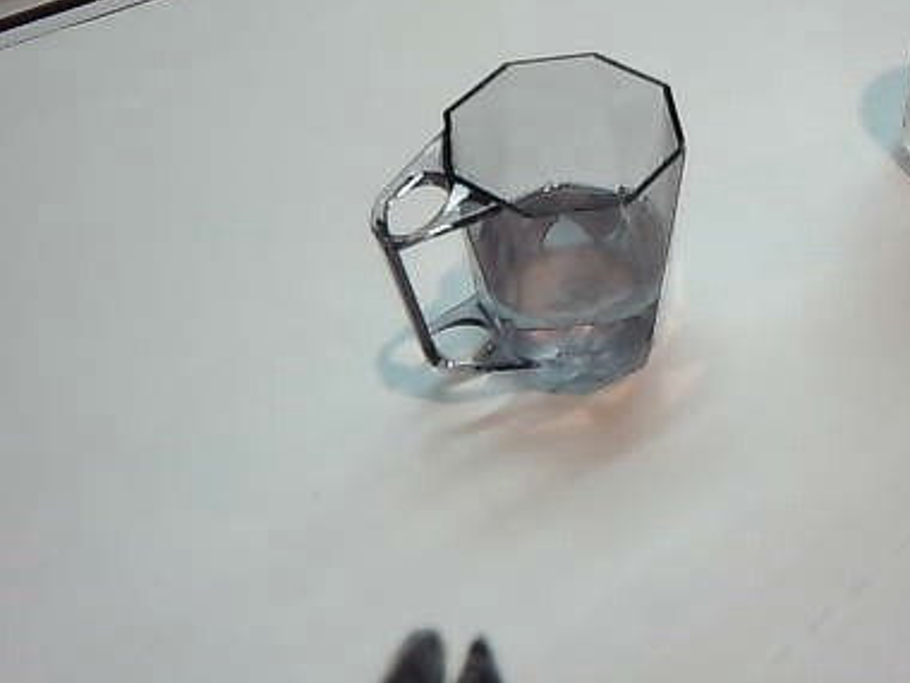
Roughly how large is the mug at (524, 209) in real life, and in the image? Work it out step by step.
Real size ≈ 11.6 cm
Opposite edges: (494, 370), (553, 59)
Size in pixels = sqrt((553 - 494)^2 + (370 - 59)^2) = 317 px
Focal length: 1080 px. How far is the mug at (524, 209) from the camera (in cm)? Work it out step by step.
Depth = focal length * real size / size in pixels = 1080 * 11.6 / 317 = 39.5 cm
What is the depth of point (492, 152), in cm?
38.4
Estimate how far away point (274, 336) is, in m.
0.433
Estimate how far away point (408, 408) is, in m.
0.405
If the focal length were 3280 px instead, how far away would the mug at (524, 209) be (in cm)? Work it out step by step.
Depth = focal length * real size / size in pixels = 3280 * 11.6 / 317 = 120.0 cm
